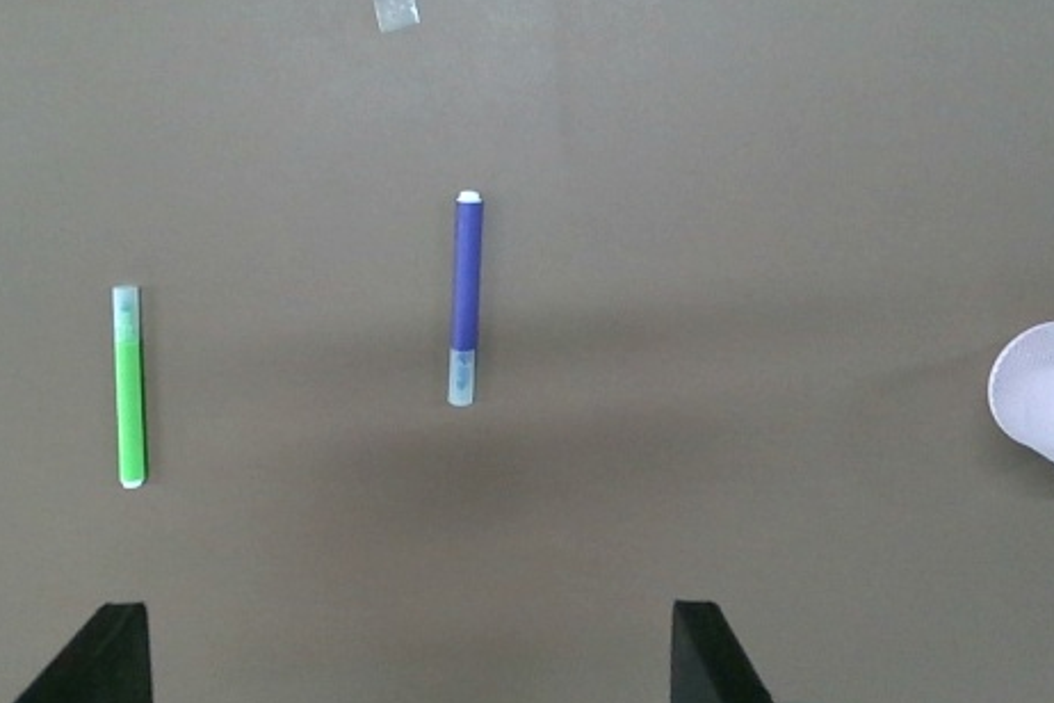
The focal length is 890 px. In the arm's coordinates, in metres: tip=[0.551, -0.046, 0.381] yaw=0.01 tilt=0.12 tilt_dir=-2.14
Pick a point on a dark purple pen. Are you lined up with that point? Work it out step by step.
Dark purple pen: pixel (461, 300)
Spot straight below the gripper: (492, 271)
Offset right in the picture ≈ -0.019 m
Offset up in the picture ≈ -0.017 m
Picture right, in the arm's axes = (cos(yaw), sin(yaw)) = (cos(0.01), sin(0.01)) = (1.000, 0.010)
Picture up, in the arm's axes = (-sin(yaw), cos(yaw)) = (-0.010, 1.000)
Move = offset right * picture right + offset up * picture up = -0.019 * (1.000, 0.010) + (-0.017) * (-0.010, 1.000) = (-0.019, -0.017) m
Target = tip + move = (0.551, -0.046) + (-0.019, -0.017) = (0.532, -0.063) m
Length of the move = sqrt((-0.019)^2 + (-0.017)^2) = 0.025 m
Lined up (within 0.02 m)? 0.025 >= 0.02, so no
